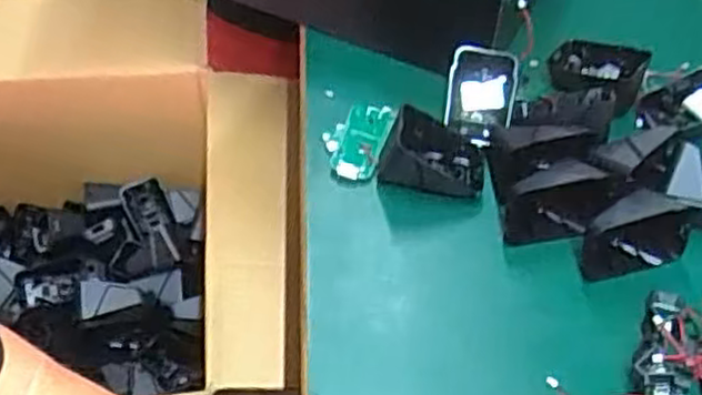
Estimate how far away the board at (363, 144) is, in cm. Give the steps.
Edges: (359, 104), (359, 183)
Actual span ≈ 5.4 cm
Span in pixels = 183 − 104 = 79 px
Focal length ≈ 800 px
Distance = focal length × actual span ÷ span in pixels = 800 × 5.4 ÷ 79 = 54.7 cm
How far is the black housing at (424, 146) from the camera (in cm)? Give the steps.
Edges: (379, 155), (484, 177)
Actual span ≈ 7.1 cm
Span in pixels = √((484 − 379)² + (177 − 155)²) = 107 px
Distance = focal length × actual span ÷ span in pixels = 800 × 7.1 ÷ 107 = 53.1 cm
